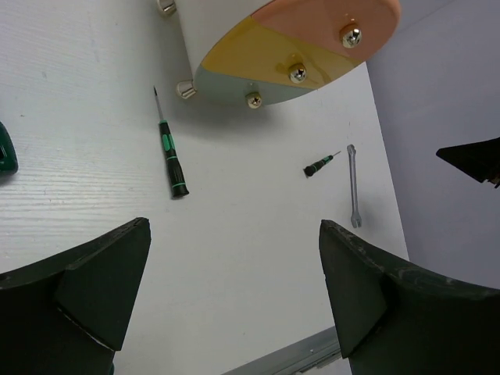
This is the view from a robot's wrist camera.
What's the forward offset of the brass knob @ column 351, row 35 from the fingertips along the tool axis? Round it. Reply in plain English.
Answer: To be level with the brass knob @ column 351, row 35, the gripper must still advance 9 in.
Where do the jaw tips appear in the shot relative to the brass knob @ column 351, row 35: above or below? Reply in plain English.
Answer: In the shot, the jaw tips are below the brass knob @ column 351, row 35.
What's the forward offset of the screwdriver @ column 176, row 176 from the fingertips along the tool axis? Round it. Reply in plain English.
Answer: To be level with the screwdriver @ column 176, row 176, the gripper must still advance 7 in.
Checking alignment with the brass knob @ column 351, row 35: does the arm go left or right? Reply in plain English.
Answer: Measured against the claw, the brass knob @ column 351, row 35 lies right.
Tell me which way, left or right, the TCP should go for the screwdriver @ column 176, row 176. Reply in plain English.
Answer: Relative to the gripper, the screwdriver @ column 176, row 176 is on the left.
